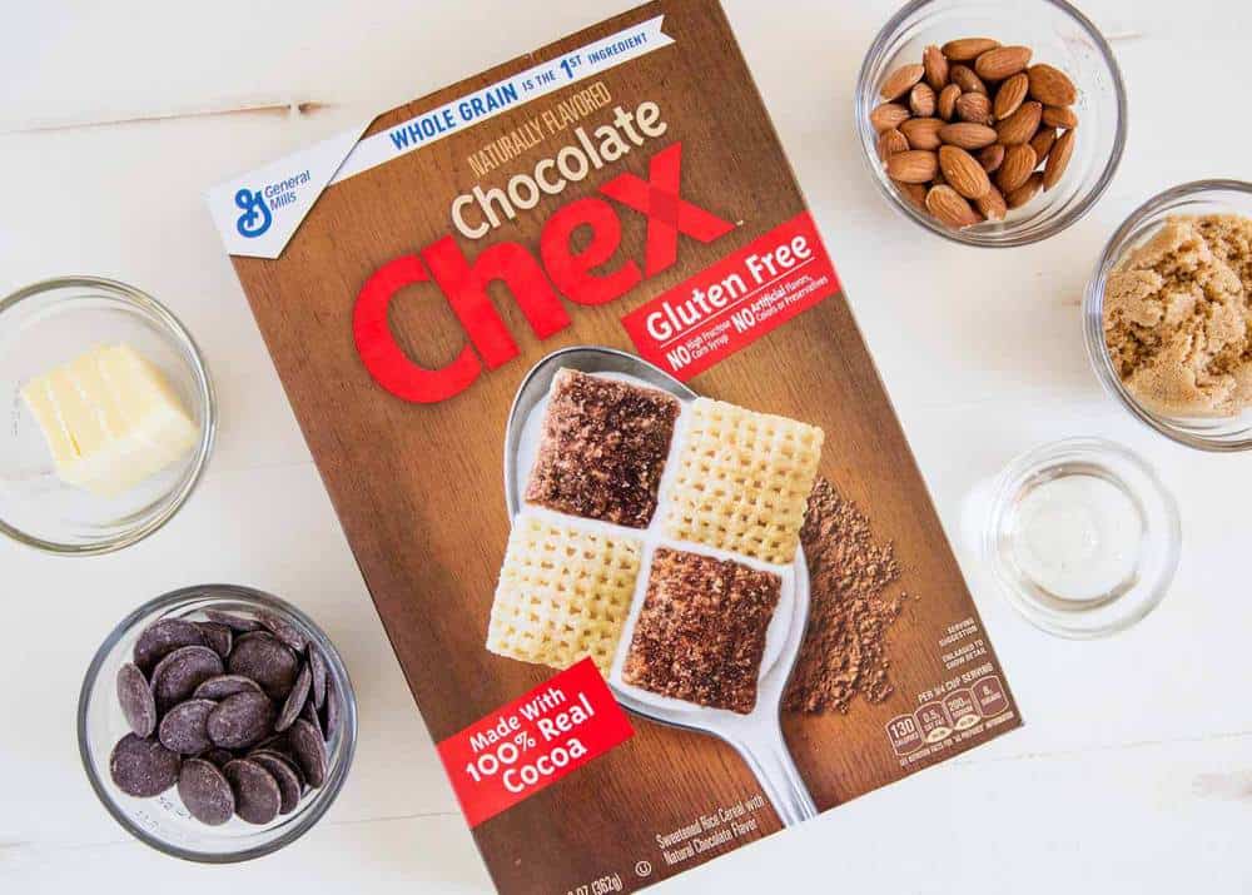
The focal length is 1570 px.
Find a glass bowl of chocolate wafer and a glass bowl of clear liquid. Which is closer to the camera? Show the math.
Glass bowl of chocolate wafer: at (218, 722), depth ≈ 56.0 cm
Glass bowl of clear liquid: at (1083, 536), depth ≈ 64.1 cm
Depths: 56.0 < 64.1
Closer: glass bowl of chocolate wafer
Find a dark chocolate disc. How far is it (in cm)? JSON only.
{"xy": [137, 700], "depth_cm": 56.7}
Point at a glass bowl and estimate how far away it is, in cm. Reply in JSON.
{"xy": [168, 805], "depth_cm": 58.5}
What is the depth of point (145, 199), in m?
0.610
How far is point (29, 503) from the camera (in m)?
0.609
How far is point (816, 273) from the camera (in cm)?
57.3
